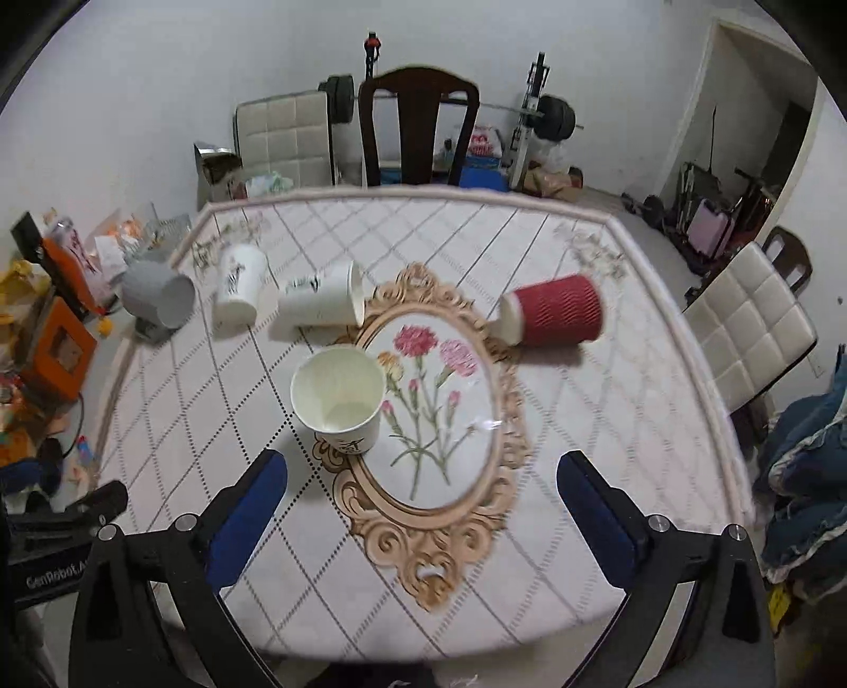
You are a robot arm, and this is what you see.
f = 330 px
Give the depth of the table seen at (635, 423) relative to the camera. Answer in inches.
around 13.1 in
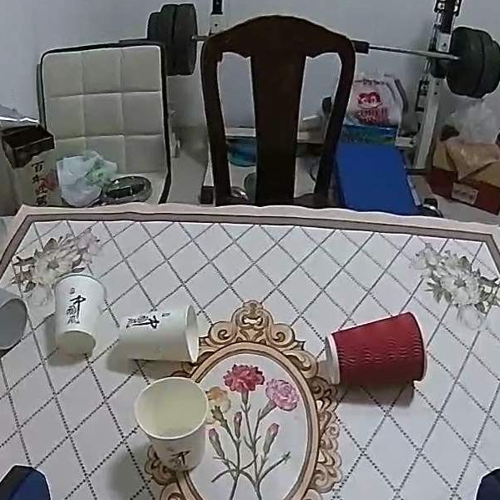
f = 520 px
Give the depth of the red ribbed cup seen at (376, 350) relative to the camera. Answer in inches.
around 23.2 in
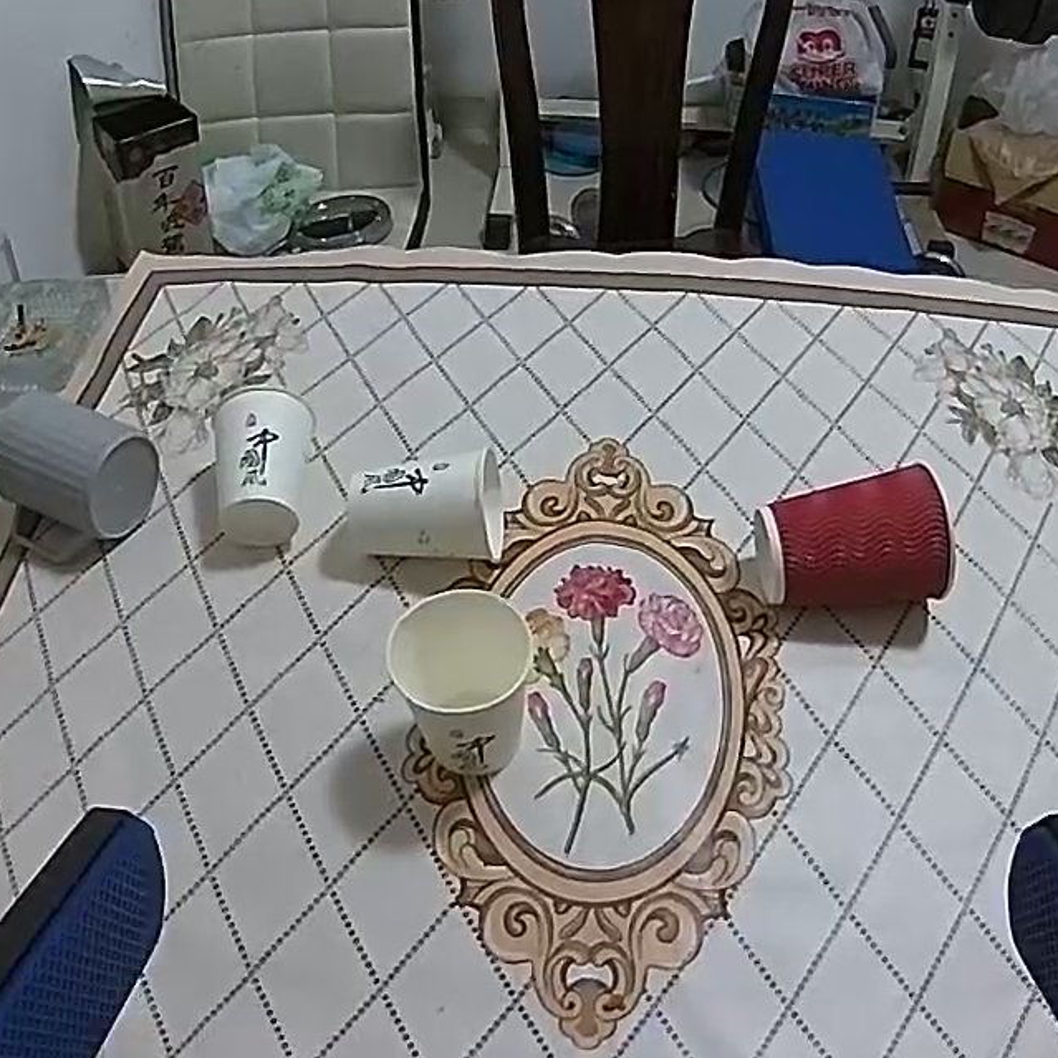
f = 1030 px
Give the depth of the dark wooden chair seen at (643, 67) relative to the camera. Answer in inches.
around 52.2 in
